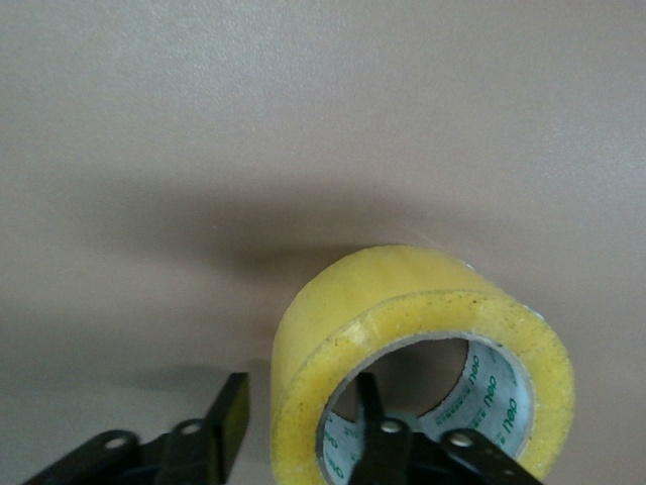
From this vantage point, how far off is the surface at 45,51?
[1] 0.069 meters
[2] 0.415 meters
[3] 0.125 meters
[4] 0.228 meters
3

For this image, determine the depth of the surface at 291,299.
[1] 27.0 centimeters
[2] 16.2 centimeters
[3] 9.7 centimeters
2

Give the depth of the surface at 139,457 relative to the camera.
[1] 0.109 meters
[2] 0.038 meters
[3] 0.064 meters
1

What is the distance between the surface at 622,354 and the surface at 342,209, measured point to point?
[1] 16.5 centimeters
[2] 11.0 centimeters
1

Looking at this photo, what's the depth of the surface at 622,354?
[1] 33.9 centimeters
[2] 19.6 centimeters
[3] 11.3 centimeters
2

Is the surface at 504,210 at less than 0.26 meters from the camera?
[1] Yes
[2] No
1

